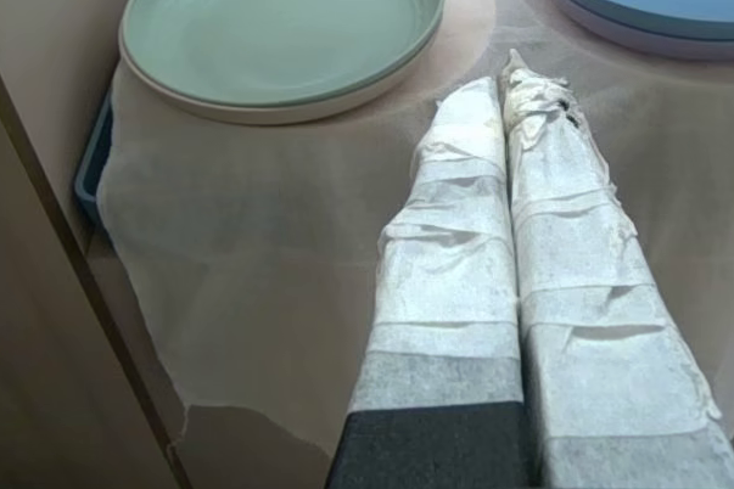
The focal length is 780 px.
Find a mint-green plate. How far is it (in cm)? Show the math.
Pixel: (280, 16)
Edges: (121, 28), (442, 3)
Span in the image = √((442 − 121)² + (28 − 3)²) = 322 px
Real span ≈ 19.3 cm
Distance from the camera = focal length × real span ÷ span in the image = 780 × 19.3 ÷ 322 = 46.8 cm
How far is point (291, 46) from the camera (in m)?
0.473
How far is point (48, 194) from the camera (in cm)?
41.6
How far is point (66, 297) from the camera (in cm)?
46.5
